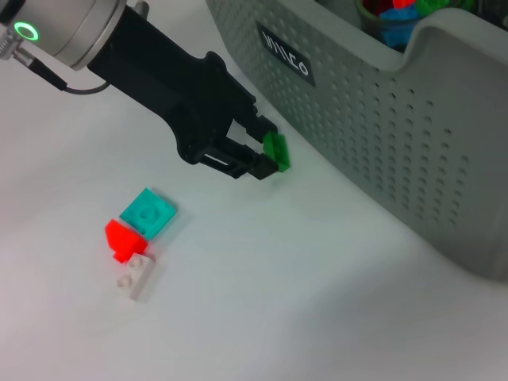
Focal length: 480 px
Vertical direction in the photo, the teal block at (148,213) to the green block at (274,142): up.
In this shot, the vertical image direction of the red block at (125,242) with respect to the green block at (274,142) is down.
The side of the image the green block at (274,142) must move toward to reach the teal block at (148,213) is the left.
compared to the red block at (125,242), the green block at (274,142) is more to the right in this shot.
